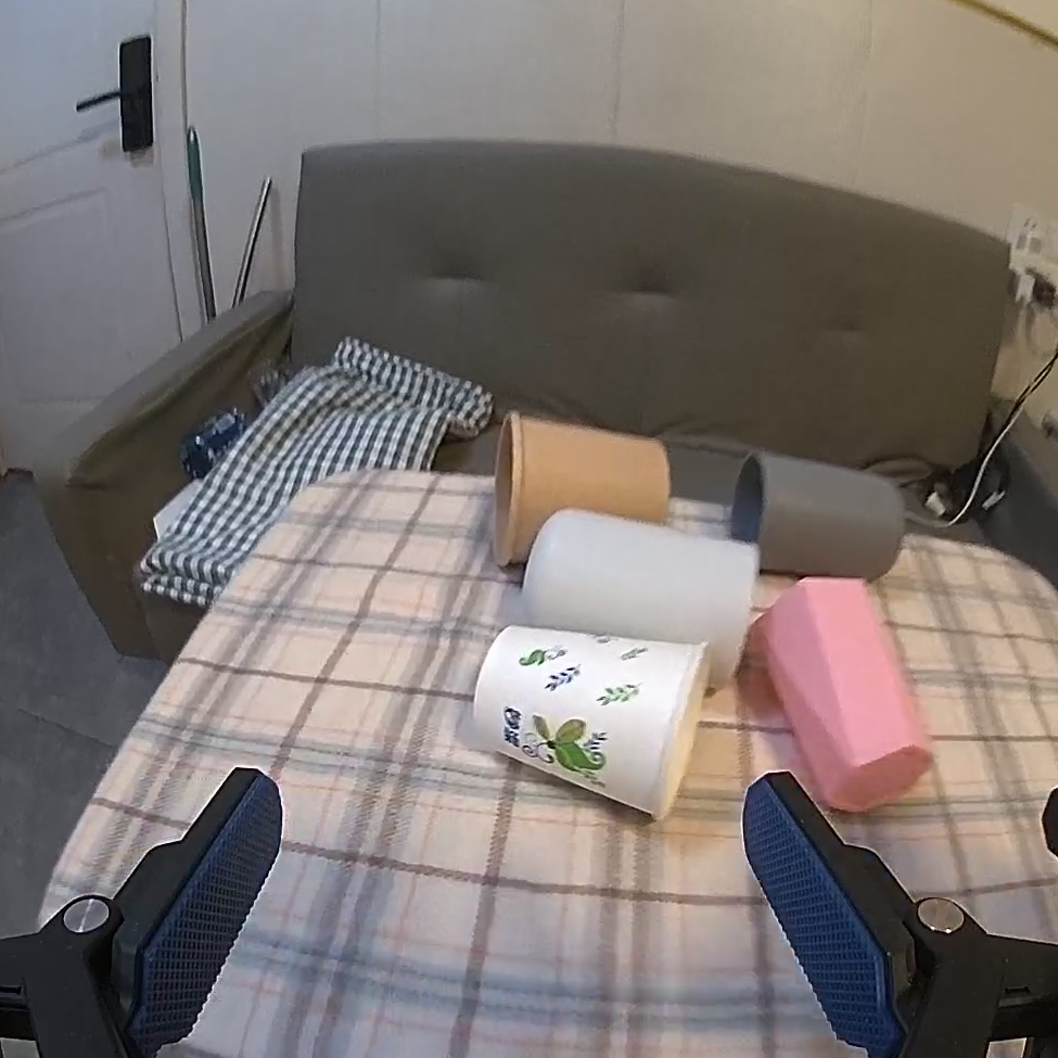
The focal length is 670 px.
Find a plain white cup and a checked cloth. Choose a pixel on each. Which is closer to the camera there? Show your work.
Plain white cup: at (637, 588), depth ≈ 28.7 cm
Checked cloth: at (317, 442), depth ≈ 82.5 cm
Comparison: 28.7 < 82.5
Closer to the camera: plain white cup
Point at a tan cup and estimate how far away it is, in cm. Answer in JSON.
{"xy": [578, 485], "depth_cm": 34.1}
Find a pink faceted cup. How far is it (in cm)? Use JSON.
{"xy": [843, 709], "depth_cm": 24.8}
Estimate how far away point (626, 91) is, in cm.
80.9
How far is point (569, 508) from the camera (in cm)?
34.0
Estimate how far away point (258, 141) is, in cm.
93.7
